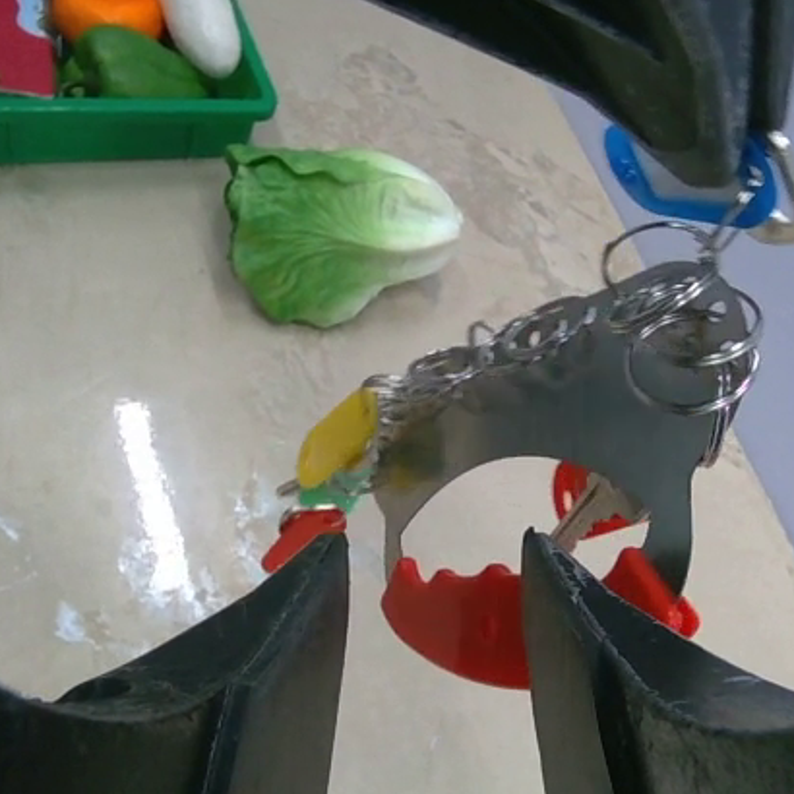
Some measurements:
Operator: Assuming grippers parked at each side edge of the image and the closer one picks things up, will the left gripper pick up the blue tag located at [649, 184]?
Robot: no
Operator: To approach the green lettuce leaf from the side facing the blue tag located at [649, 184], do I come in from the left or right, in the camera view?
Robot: right
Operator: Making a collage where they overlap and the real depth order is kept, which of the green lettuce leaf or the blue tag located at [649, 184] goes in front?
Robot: the blue tag
